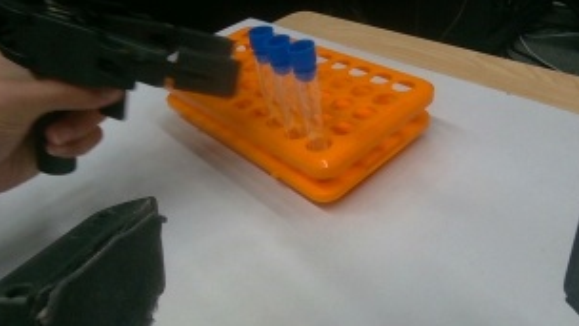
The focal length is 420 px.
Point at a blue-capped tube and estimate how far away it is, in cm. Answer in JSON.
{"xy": [303, 46], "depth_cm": 23.6}
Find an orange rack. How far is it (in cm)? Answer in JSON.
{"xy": [376, 100], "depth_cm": 31.1}
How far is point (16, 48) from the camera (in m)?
0.21
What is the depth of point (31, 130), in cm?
26.3
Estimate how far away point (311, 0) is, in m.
1.54
